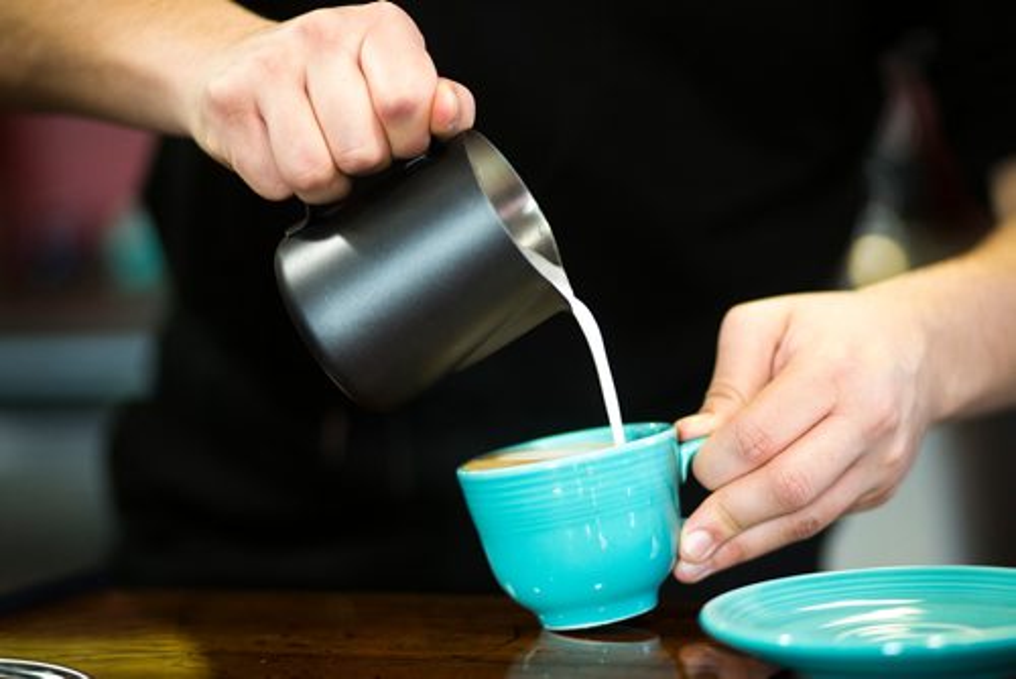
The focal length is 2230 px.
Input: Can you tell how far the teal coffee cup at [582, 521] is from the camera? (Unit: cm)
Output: Around 87.5 cm
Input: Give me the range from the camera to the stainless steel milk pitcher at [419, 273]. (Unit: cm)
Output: Around 86.9 cm
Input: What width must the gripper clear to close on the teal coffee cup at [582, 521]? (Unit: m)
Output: Around 0.079 m
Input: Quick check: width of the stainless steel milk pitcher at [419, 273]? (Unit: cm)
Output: Around 8.0 cm
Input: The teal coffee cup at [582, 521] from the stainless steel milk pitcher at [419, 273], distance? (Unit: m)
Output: Around 0.116 m
